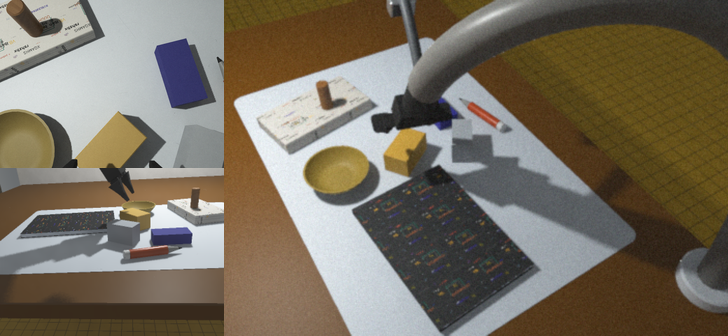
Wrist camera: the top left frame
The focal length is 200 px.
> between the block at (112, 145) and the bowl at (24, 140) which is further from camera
The bowl
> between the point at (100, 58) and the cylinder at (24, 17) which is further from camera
The point at (100, 58)
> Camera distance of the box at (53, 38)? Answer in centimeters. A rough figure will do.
Roughly 26 cm
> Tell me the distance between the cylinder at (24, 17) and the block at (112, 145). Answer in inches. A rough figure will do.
Roughly 7 in
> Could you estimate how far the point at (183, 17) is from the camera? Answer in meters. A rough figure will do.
Roughly 0.28 m
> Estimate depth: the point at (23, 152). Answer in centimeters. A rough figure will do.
Roughly 25 cm
